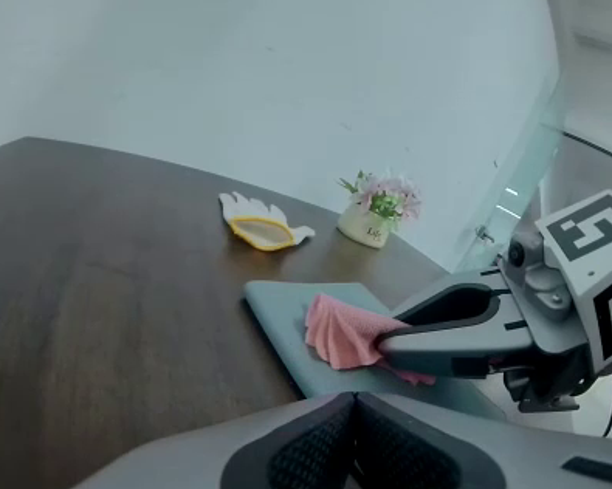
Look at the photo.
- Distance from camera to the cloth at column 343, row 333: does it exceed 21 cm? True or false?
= false
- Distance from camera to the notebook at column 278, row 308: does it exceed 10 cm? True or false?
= true
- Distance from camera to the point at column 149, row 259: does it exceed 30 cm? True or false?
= false
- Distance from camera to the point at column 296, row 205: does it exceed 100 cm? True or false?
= false
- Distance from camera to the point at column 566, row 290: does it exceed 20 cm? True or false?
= false
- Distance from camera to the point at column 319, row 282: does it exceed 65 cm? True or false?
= false
